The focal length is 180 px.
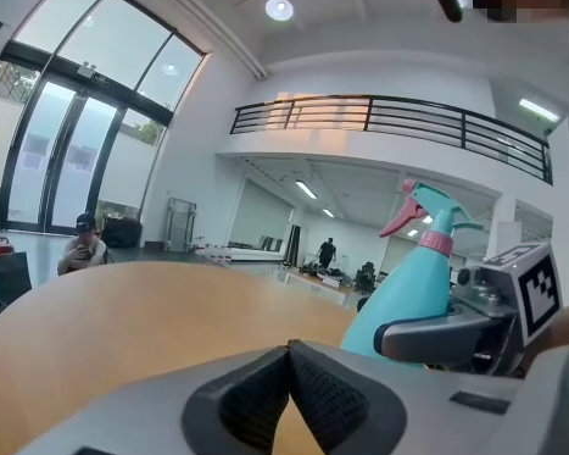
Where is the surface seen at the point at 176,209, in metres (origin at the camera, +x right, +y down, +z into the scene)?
(-2.153, -0.409, 3.415)

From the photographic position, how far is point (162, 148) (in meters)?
3.049

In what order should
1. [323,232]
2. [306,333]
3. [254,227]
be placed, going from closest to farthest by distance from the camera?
[306,333] < [254,227] < [323,232]

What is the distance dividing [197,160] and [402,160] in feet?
12.052

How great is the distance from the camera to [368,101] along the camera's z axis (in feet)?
8.721

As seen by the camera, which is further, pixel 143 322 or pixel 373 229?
pixel 373 229

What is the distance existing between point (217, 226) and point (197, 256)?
0.966m

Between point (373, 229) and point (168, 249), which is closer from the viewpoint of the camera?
point (168, 249)

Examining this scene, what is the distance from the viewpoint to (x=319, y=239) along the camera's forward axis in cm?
744.7

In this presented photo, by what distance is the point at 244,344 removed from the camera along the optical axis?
0.291m

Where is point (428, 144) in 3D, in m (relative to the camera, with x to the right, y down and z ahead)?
(1.894, -1.166, 2.047)

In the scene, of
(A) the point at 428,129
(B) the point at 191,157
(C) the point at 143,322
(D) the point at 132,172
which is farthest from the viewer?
(B) the point at 191,157

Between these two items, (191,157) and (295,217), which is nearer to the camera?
(191,157)

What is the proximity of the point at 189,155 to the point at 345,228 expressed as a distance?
18.983 feet

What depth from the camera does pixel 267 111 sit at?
3566 millimetres

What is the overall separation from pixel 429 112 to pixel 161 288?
360.3 cm

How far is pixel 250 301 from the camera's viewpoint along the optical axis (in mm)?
499

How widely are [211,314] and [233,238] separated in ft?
16.481

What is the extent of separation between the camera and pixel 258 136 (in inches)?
133.00

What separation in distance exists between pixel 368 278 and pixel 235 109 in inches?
256.02

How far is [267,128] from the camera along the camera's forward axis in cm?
359.1

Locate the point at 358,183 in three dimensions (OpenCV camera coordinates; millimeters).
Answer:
(1551, -948, 3748)

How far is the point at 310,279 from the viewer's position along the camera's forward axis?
2.524 metres
